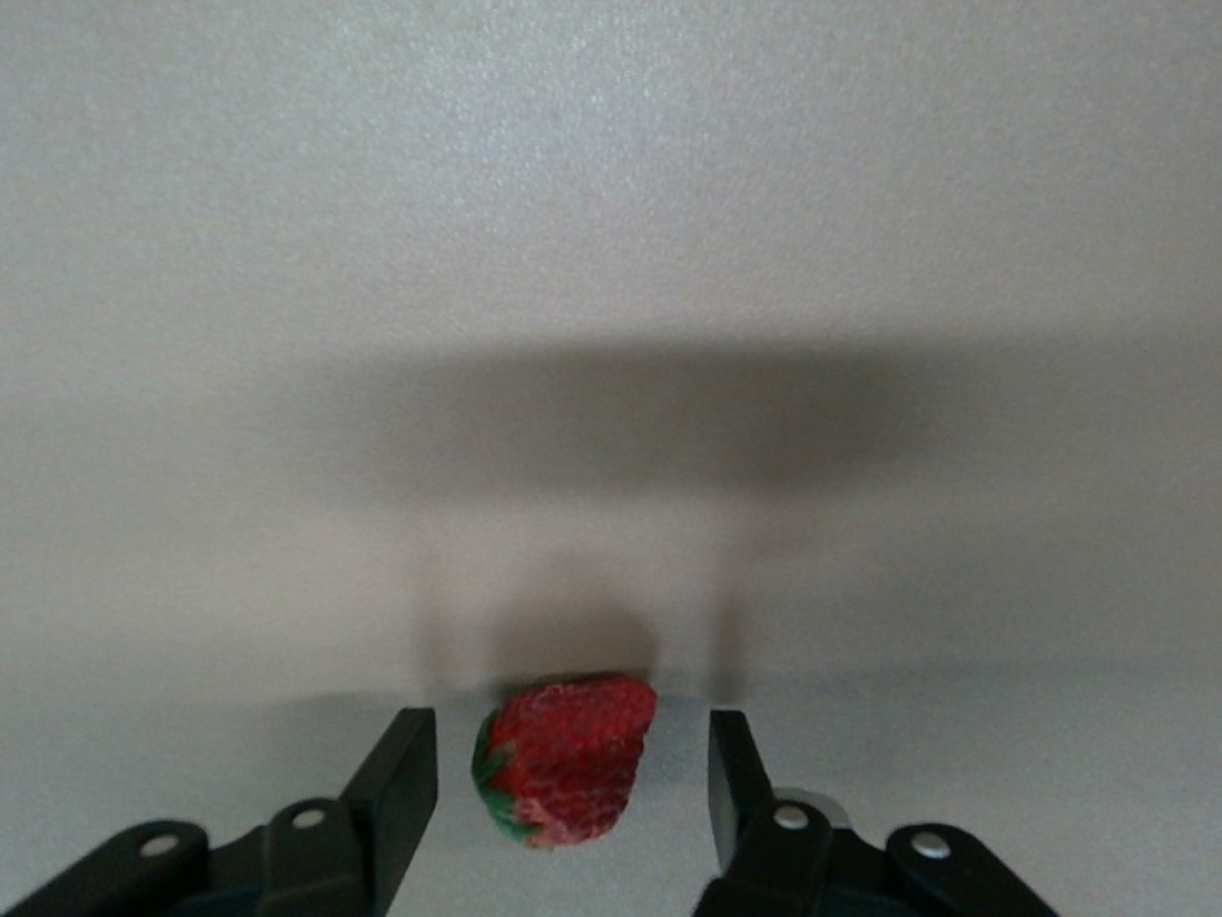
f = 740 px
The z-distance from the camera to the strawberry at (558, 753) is 6 inches.
